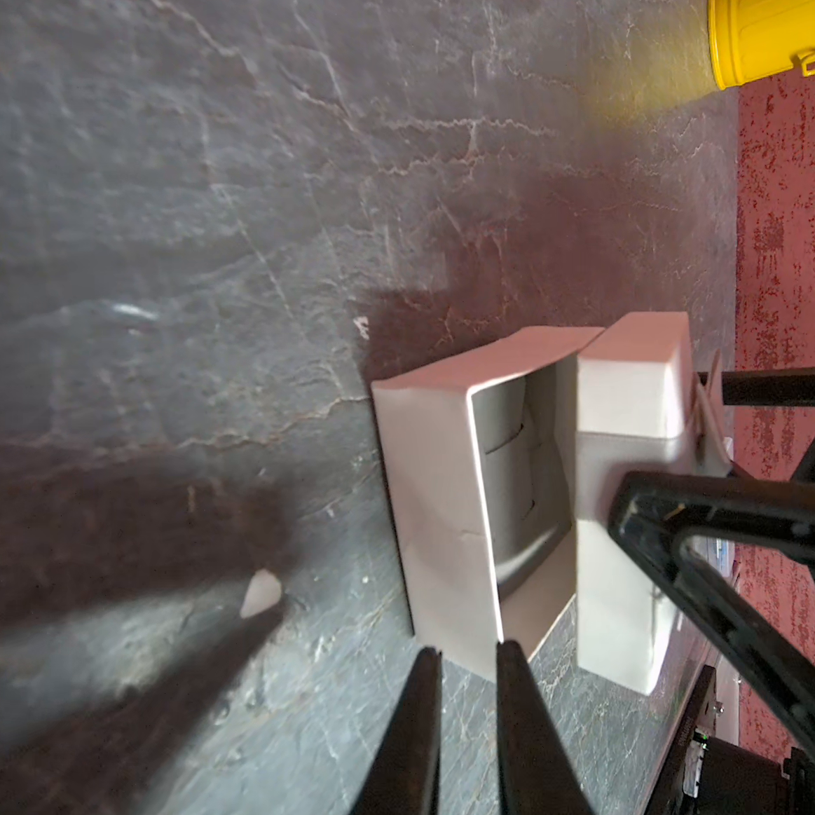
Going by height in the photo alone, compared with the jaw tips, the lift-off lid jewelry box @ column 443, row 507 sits higher.
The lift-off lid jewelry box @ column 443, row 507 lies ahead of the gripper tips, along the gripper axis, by 2.7 cm.
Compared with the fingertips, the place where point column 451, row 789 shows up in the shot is lower.
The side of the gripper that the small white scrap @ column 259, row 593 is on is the left.
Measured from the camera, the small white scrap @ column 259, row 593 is 9.7 cm away.
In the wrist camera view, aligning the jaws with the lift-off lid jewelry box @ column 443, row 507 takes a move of 0.7 cm to the left and 1.6 cm up.
